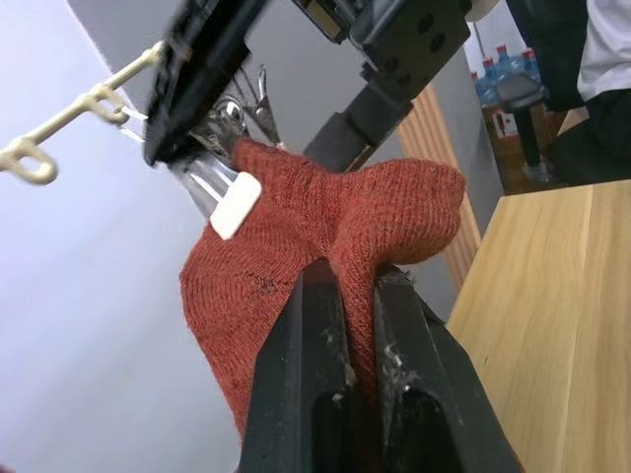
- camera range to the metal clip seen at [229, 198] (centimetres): 13.1
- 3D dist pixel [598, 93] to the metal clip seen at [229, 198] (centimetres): 104.2
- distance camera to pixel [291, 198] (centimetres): 10.8
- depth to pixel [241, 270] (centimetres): 12.0
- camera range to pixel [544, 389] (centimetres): 25.3
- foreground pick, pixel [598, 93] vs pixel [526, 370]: pixel [526, 370]
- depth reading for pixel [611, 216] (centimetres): 35.7
